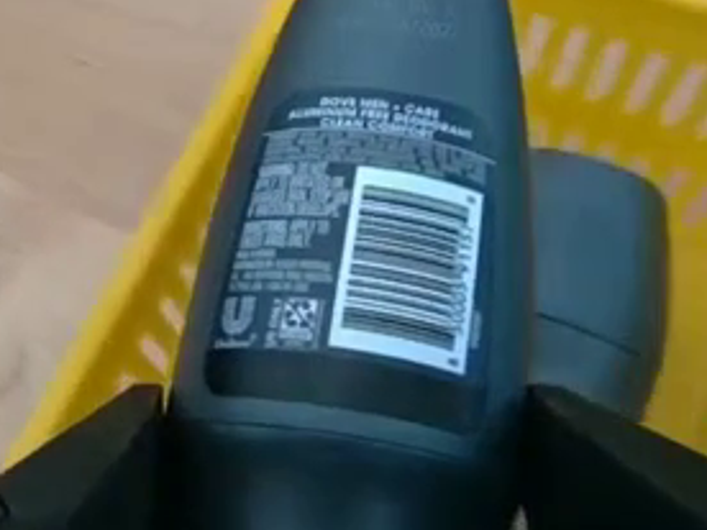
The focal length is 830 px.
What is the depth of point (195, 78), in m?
0.21
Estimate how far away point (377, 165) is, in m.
0.10
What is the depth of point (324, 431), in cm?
8.8
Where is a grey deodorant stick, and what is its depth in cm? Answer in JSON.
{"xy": [359, 247], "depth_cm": 9.6}
